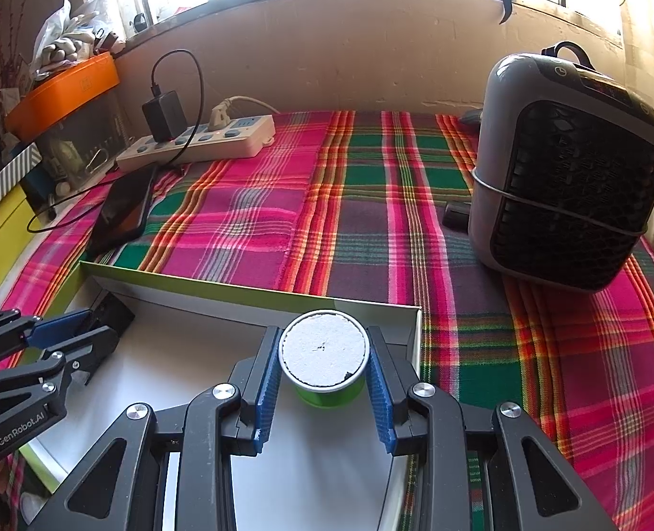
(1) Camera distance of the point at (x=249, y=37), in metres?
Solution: Roughly 0.340 metres.
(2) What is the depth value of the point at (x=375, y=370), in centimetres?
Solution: About 9.0 centimetres from the camera.
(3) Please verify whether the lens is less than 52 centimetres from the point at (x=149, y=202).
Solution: yes
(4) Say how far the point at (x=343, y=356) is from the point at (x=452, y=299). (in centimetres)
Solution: My estimate is 8.8 centimetres.
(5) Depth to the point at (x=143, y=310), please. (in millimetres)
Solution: About 174 millimetres from the camera.
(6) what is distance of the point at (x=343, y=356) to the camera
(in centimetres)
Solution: Roughly 10.4 centimetres.
